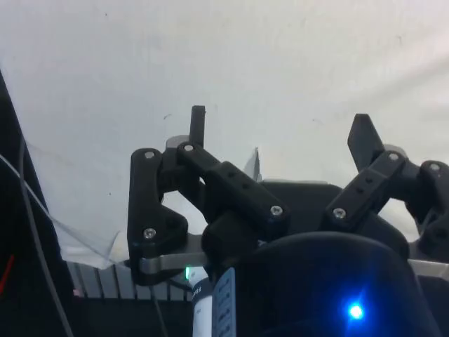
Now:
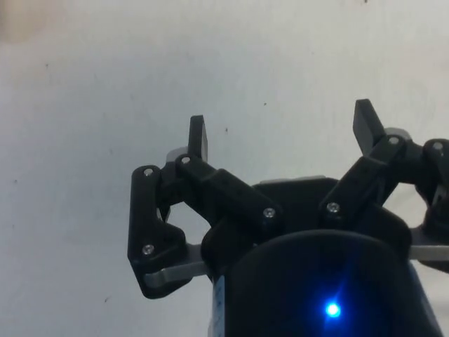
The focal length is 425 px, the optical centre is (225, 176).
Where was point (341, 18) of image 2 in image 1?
out of view
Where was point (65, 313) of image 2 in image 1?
[124, 124]
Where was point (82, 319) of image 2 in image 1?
[138, 133]
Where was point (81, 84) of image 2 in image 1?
out of view
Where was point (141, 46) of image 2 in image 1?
out of view
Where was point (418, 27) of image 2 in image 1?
out of view
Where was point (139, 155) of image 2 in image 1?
out of view
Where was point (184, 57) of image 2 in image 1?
out of view
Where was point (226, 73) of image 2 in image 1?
out of view
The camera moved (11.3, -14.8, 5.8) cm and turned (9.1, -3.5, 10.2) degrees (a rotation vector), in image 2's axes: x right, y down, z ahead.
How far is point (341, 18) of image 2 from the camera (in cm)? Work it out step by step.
In image 1: out of view, so can't triangulate
Estimated depth ~ 40.0 cm
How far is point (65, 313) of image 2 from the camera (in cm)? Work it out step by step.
In image 1: (124, 124)
Lens distortion: small
Without the rotation = (124, 124) rotated by (-9.1, 3.5, -10.2) degrees = (150, 208)
Disparity in y = 208 - 313 = -105 px
Pixels from centre = 208 - 176 = 32 px
Depth = (focal length * move down - pixels from centre * move ahead) / disparity = (425 * (-14.8) - 32 * 5.8) / (-105) = (-6290 - 185.6) / (-105) = -6475.6 / (-105) = 61.7 cm
